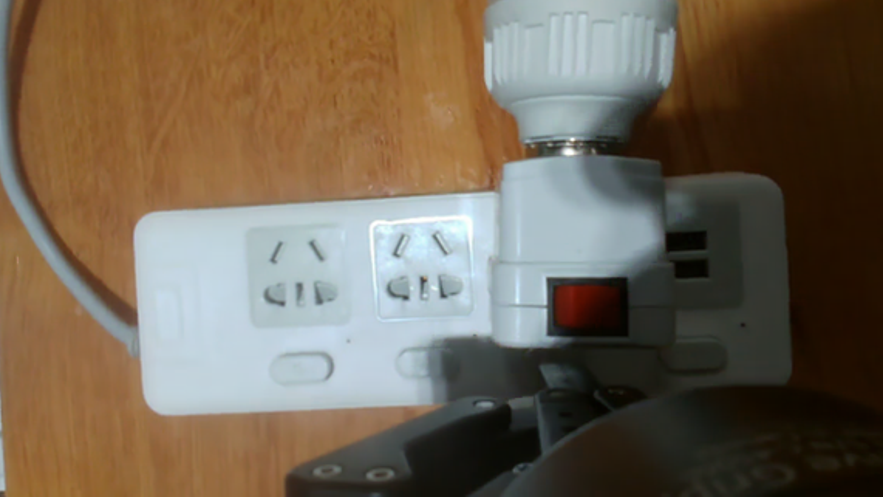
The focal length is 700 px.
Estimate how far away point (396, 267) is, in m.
0.23
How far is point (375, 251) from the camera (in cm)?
23.1
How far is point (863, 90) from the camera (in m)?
0.25
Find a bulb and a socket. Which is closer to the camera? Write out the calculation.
Bulb: pixel (583, 8), depth ≈ 16.1 cm
Socket: pixel (422, 246), depth ≈ 22.9 cm
Depths: 16.1 < 22.9
Answer: bulb
